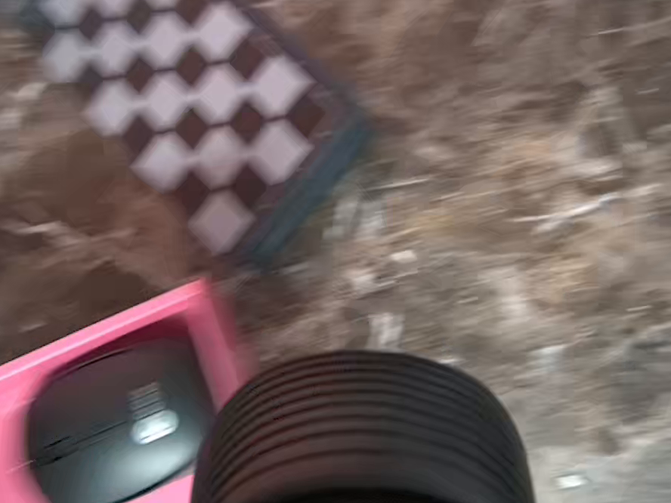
Tell me how wide the black mouse at (122, 417) is. (in meters) Answer: Approx. 0.056 meters.
Please estimate the real-world length of the black mouse at (122, 417), taking its longest visible dimension. (in meters) Answer: Approx. 0.081 meters.
Estimate depth: the black mouse at (122, 417). (in meters) Answer: Approx. 0.208 meters.
